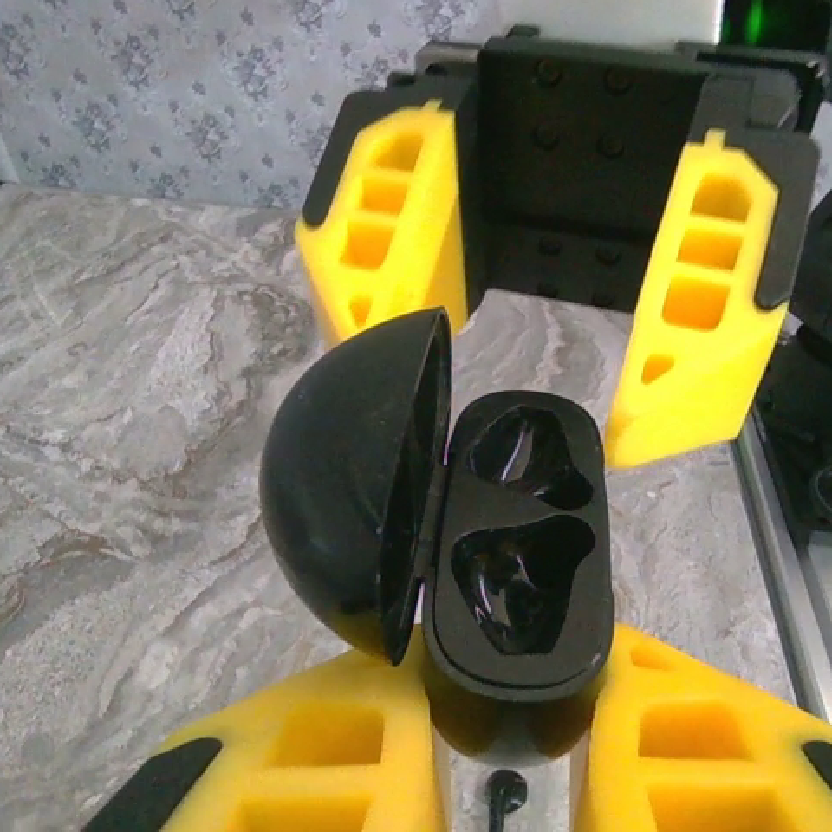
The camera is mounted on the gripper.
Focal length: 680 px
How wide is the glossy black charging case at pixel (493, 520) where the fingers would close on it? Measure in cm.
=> Approximately 4.3 cm.
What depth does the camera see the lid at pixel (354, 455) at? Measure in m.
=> The camera is 0.069 m from the lid at pixel (354, 455).
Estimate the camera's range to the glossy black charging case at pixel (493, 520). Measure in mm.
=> It's about 81 mm away.
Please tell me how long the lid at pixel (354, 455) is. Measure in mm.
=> Probably 34 mm.
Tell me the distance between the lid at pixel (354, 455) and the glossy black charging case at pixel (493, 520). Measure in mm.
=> The distance is about 20 mm.
